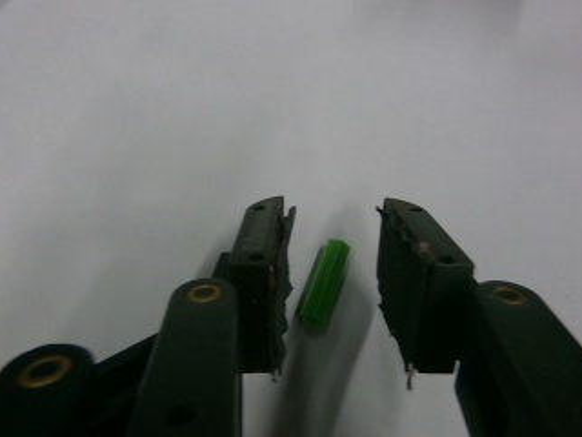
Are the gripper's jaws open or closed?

The gripper's jaws are open.

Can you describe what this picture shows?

A black two-fingered gripper is positioned around a small green stick-like piece lying on a plain white surface.

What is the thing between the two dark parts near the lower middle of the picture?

It is a short green rod-shaped piece with ridged sides.

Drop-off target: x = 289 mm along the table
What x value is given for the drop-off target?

The drop-off target's x value is 289 mm.

Length of the object seen at <324, 283> (longest side)? Tell me briefly.

2.8 centimeters or so.

